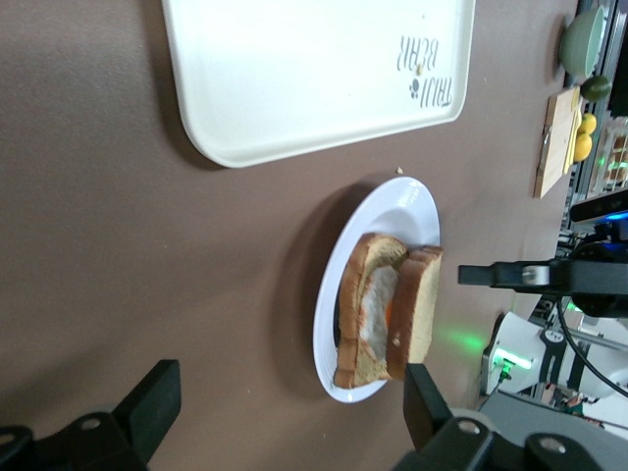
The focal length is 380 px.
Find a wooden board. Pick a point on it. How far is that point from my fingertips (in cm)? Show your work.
Where the fingertips would meet: at (293, 383), depth ~ 16.4 cm
Wooden board: at (561, 118), depth ~ 91.4 cm
Forward = object depth - fingertip depth = 91.4 - 16.4 = 75.0 cm
Right of the fingertips ~ 60.4 cm
Down from the fingertips ~ -35.7 cm
Total distance = sqrt(forward**2 + right**2 + down**2) = sqrt(75.0**2 + 60.4**2 + (-35.7)**2) = 102.7 cm
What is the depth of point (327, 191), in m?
0.318
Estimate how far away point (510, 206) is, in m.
0.779
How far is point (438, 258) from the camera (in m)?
0.373
